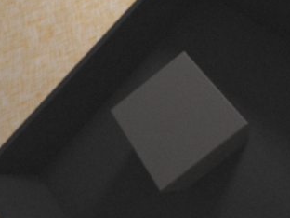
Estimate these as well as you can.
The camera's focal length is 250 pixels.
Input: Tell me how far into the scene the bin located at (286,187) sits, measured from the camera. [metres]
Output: Roughly 0.158m
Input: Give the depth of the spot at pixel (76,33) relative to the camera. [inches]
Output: Roughly 11.0in
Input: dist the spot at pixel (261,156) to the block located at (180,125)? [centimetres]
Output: Roughly 7.6cm
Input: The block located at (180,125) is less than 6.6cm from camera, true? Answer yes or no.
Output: No
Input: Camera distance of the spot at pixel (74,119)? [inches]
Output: Roughly 8.8in
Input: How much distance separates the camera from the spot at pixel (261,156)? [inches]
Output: Roughly 6.7in
